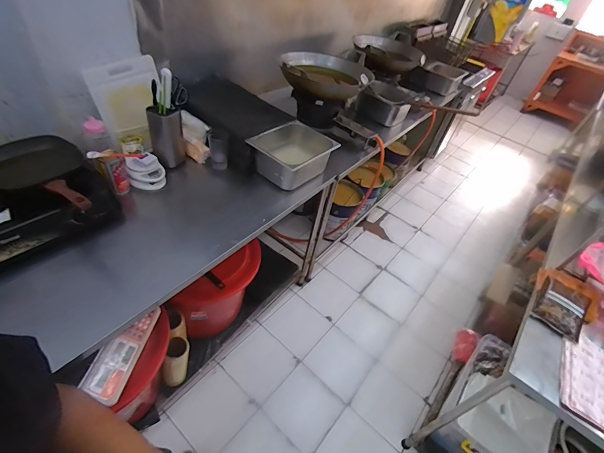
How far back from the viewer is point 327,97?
5.063 ft

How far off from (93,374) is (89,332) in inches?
6.24

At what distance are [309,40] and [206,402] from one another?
205.7cm

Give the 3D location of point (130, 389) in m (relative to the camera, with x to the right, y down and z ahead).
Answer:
(-0.496, 0.473, 0.920)

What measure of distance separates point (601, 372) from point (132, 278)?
1.419 m

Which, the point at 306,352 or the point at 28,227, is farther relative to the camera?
the point at 306,352

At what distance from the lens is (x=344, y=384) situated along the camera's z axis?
5.215 feet

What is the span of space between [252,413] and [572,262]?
4.616ft

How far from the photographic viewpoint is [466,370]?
1.347 m

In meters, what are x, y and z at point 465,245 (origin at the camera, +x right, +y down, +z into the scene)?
(1.273, 0.144, 2.470)

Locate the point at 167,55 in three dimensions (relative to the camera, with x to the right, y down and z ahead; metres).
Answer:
(-0.496, -0.631, 1.170)

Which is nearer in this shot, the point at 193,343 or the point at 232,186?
the point at 232,186

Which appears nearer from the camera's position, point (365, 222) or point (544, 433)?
point (544, 433)

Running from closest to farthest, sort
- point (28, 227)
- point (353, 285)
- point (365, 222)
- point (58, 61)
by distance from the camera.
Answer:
1. point (28, 227)
2. point (58, 61)
3. point (353, 285)
4. point (365, 222)

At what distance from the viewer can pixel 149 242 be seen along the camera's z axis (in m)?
1.006

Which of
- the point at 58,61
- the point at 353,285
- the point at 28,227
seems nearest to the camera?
the point at 28,227

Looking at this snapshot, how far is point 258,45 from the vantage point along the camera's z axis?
174.5 cm

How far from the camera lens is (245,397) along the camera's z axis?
1.415 meters

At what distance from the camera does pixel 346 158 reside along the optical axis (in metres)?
1.498

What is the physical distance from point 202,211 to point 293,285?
3.132 feet

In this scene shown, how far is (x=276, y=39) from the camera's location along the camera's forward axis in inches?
71.08

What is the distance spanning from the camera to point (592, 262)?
3.621 ft

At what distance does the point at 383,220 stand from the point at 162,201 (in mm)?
1834
